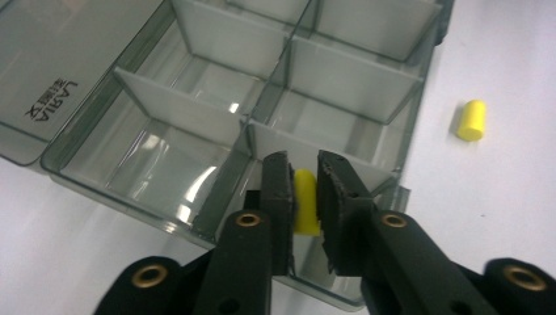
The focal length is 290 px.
Which of these two is further from the camera: the yellow foam plug at (x=304, y=202), the spot at pixel (x=163, y=29)?
=> The spot at pixel (x=163, y=29).
Please determine whether the spot at pixel (x=17, y=46) is closer to the camera than the spot at pixel (x=125, y=240).
=> Nope.
Compute the depth of the spot at pixel (x=151, y=160) in camera coordinates. (Unit: m) Roughly is fine.
=> About 0.15 m.
Depth comparison between the spot at pixel (x=342, y=208) and the spot at pixel (x=1, y=159): which is farther?
=> The spot at pixel (x=1, y=159).
Need depth of the spot at pixel (x=142, y=230) from the camera. (Unit: m) Roughly is fine.
=> About 0.14 m.
